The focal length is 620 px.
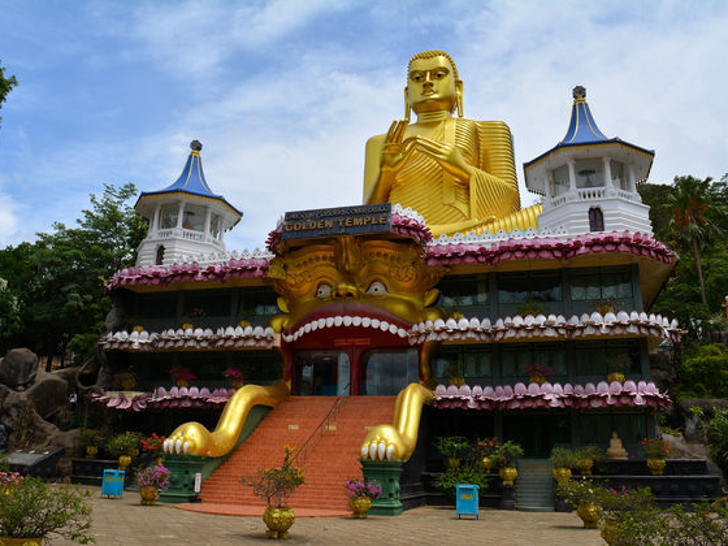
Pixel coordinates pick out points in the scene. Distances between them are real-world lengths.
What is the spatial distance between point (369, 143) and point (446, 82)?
17.6ft

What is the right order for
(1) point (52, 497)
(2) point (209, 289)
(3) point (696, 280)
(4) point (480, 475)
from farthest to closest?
(3) point (696, 280), (2) point (209, 289), (4) point (480, 475), (1) point (52, 497)

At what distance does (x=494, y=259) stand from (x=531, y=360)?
4.14 m

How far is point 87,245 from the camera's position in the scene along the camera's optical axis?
4108 cm

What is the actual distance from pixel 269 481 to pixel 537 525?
7.05 metres

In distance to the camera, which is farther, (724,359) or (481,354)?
(724,359)

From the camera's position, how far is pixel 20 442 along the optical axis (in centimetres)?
2692

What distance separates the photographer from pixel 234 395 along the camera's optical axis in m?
22.1

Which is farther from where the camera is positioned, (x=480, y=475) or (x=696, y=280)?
(x=696, y=280)

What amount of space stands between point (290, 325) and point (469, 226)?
9.16 metres

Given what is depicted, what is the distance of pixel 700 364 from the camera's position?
98.0 ft

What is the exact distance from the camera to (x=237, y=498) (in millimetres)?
18469

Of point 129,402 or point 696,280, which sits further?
point 696,280

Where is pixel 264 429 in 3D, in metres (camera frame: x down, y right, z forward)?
(5.64, -3.58, 22.47)

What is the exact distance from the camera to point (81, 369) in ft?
104

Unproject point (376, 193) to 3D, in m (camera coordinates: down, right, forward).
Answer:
(-3.85, 0.59, 30.03)

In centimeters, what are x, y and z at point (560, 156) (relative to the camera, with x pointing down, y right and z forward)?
(-493, 834, 2647)

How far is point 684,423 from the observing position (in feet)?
90.7

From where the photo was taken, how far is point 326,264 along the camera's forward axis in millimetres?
24728

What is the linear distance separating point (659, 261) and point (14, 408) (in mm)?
28605

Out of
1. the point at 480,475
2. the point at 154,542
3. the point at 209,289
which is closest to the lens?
the point at 154,542

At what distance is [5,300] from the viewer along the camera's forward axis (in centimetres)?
3460

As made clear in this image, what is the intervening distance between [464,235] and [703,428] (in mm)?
12054
